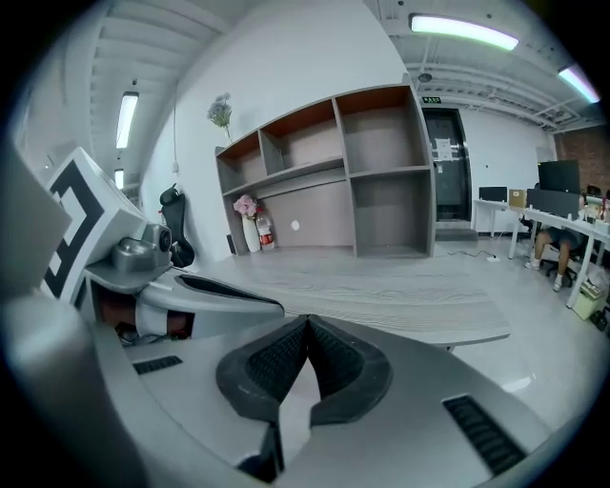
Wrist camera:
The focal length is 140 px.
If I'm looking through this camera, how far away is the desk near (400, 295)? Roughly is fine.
It's roughly 26 centimeters from the lens.
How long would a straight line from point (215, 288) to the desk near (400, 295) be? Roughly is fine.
About 32 centimeters apart.
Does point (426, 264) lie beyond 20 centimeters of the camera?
Yes
